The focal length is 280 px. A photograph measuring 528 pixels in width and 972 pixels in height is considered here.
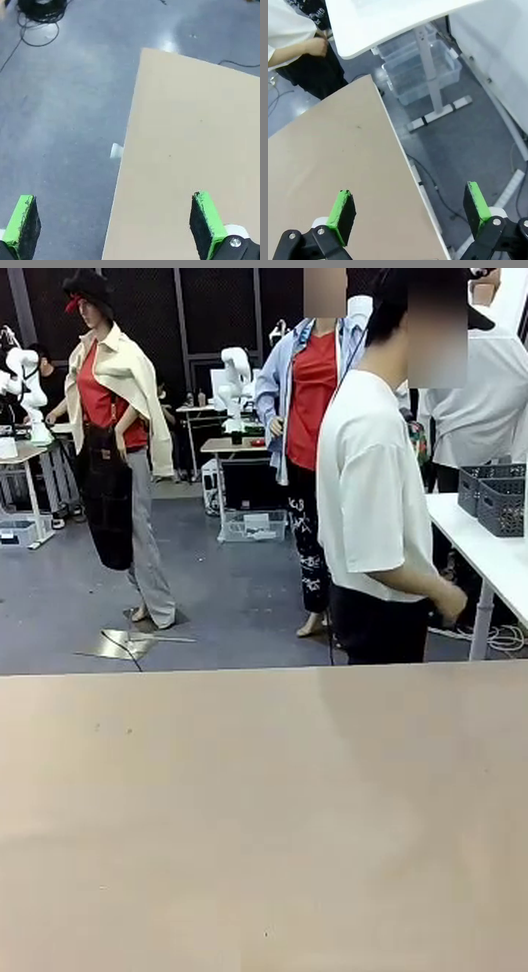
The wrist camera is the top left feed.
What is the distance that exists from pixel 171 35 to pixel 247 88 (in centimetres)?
133.1

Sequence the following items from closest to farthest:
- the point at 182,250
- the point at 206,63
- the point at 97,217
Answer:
the point at 182,250 → the point at 206,63 → the point at 97,217

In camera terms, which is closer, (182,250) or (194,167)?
(182,250)

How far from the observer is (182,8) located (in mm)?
1927

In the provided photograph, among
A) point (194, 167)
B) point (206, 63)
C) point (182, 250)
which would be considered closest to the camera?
point (182, 250)

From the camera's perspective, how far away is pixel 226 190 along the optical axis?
1.490 feet

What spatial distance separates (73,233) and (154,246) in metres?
0.930

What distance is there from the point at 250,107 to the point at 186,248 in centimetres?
30.7

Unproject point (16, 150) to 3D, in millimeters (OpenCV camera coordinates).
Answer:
(-569, 108, 1343)

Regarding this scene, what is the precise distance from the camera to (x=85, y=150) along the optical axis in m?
1.395

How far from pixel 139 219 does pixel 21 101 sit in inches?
48.75

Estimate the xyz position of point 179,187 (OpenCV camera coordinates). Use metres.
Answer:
(0.080, 0.092, 0.445)

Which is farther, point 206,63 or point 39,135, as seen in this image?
point 39,135

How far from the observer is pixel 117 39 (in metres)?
1.707

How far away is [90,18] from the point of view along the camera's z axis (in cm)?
175.6

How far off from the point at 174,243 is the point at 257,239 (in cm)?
14.9

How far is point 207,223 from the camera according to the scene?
0.374 ft

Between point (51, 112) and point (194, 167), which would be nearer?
point (194, 167)

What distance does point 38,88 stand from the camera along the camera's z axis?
149.7 centimetres

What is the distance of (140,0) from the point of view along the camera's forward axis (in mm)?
1898

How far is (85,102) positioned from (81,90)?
8.1 cm

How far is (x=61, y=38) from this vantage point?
1.661 meters

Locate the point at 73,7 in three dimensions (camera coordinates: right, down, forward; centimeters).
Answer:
(-38.2, -83.4, 178.4)
